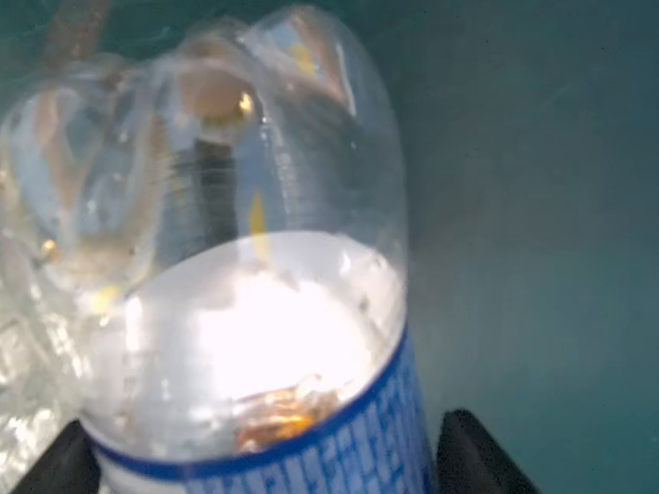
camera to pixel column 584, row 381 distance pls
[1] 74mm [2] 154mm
2
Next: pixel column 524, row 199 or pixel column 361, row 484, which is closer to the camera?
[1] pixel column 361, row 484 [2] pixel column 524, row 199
1
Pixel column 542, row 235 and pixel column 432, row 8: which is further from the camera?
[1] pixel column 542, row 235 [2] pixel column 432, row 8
1
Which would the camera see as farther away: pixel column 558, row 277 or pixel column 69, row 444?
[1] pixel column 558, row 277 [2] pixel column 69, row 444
1
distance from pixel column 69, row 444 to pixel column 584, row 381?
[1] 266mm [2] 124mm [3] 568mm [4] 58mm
2
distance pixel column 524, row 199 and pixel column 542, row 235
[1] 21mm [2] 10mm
2
